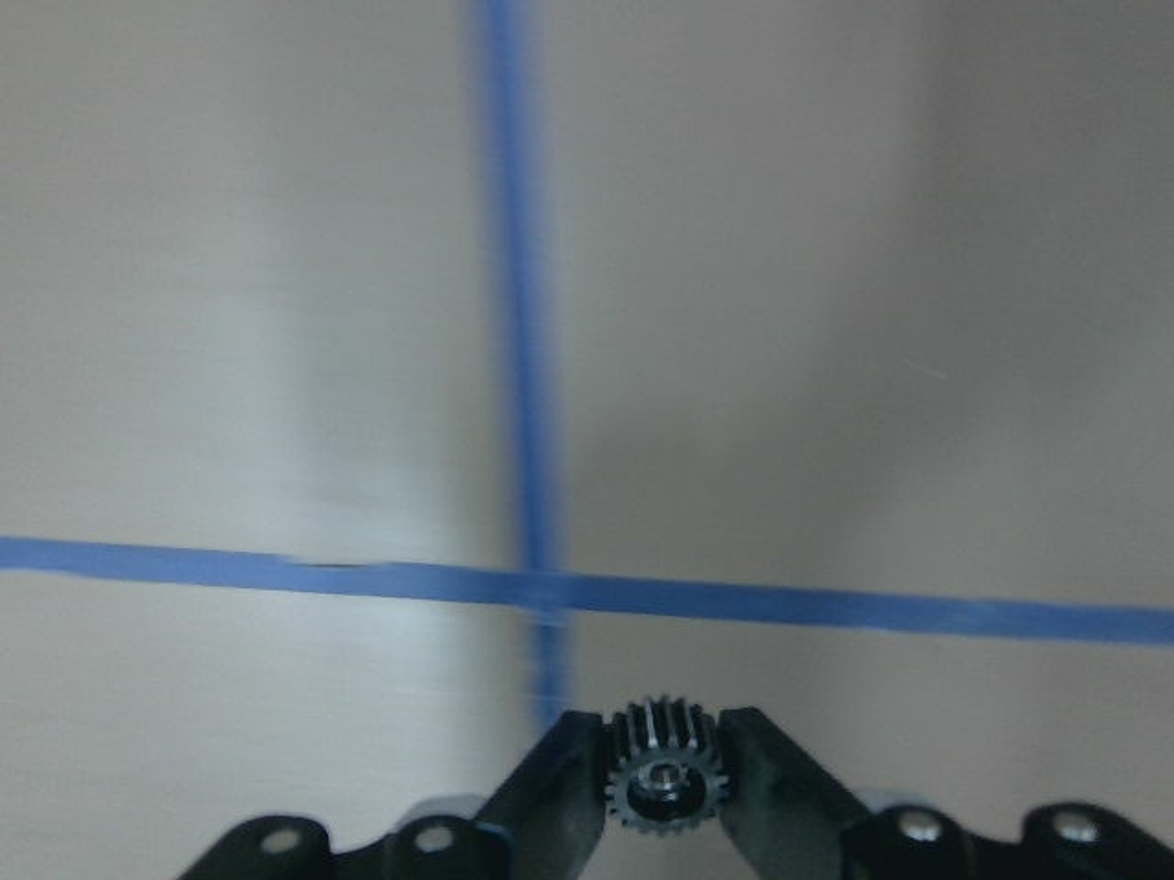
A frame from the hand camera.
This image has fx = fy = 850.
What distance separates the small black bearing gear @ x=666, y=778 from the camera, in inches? 5.3 in.
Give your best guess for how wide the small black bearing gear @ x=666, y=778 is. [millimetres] 18 mm.
